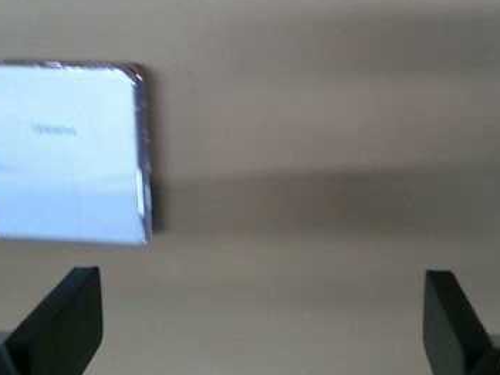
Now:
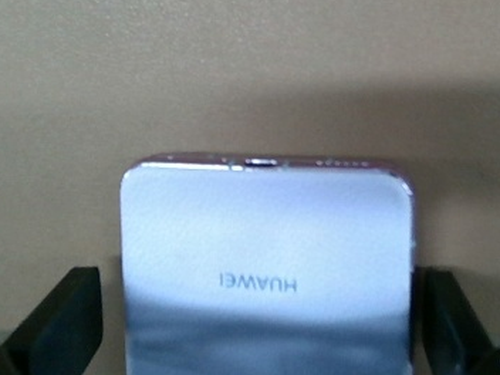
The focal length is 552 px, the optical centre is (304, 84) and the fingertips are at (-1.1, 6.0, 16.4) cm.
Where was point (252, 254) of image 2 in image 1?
[50, 116]
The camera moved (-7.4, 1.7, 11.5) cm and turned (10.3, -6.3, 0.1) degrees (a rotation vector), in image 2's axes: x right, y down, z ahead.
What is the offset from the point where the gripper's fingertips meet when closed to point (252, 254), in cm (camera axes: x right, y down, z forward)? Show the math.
Same point in image 1: (50, 116)
Lens distortion: small
Corrected for the turn = (50, 116) rotated by (-10.3, 6.3, -0.1) degrees = (115, 215)
Parallax in x = 115 - 252 = -137 px
Pixels from centre = 115 - 304 = -189 px
Depth = (focal length · move right - pixels from centre · move ahead) / parallax = (552 · (-7.4) - (-189) · 11.5) / (-137) = (-4084.8 - (-2173.5)) / (-137) = -1911.3 / (-137) = 14.0 cm
Right of the camera = (x - centre x) · depth / focal length = (252 - 304) · 14.0 / 552 = -1.3 cm
Down from the camera = (y - centre y) · depth / focal length = (254 - 84) · 14.0 / 552 = 4.3 cm
From the fingertips = (right, down, depth) - fingertips = (-1.3, 4.3, 14.0) - (-1.1, 6.0, 16.4) = (-0.2, -1.7, -2.4) cm
Is that point where the fingertips would close? no
